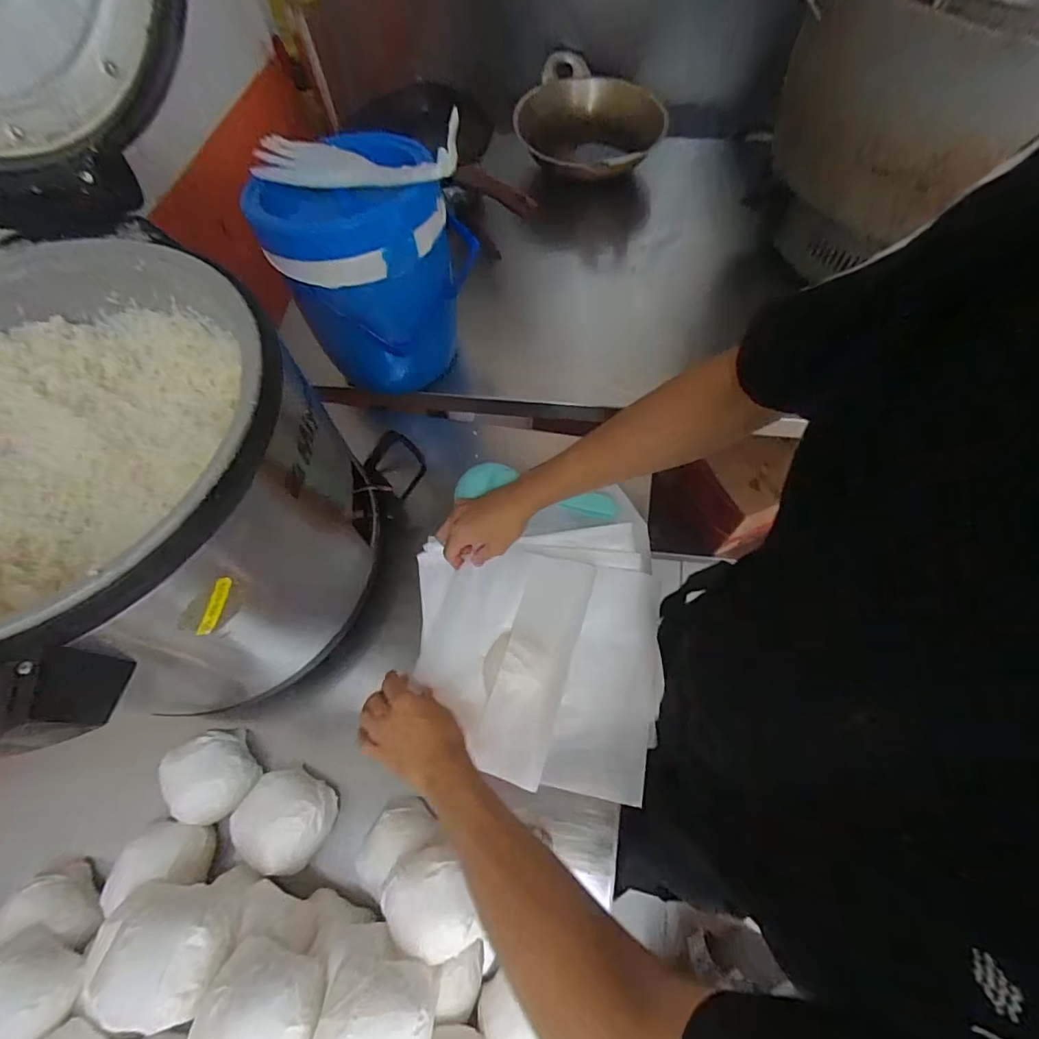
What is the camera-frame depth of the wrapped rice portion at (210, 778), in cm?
51.7
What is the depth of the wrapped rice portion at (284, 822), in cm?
48.9
